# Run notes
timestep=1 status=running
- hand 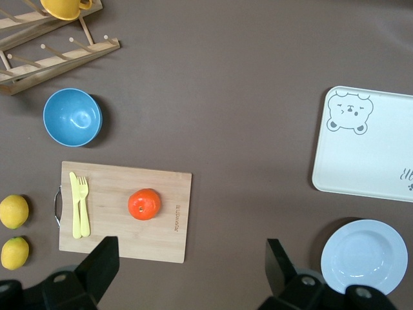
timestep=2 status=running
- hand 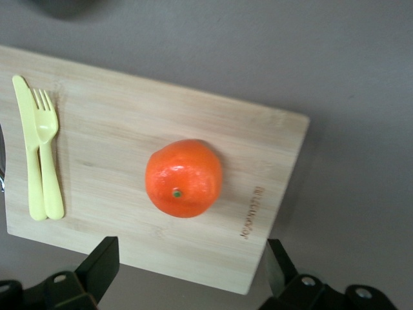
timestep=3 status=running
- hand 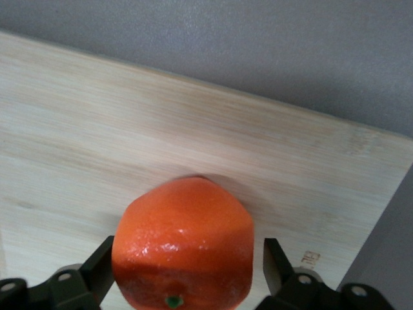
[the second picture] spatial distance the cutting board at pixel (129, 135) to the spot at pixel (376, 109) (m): 0.26
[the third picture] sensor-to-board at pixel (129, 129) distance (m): 0.14
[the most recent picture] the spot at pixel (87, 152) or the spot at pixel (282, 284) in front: spot at pixel (282, 284)
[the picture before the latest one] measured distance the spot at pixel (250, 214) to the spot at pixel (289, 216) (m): 0.05
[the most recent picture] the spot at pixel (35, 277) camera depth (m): 0.20
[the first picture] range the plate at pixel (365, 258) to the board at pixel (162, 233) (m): 0.54
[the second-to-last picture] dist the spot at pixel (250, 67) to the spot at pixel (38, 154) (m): 0.26
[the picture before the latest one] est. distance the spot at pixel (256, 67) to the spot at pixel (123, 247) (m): 0.27
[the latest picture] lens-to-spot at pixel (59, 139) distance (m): 0.15
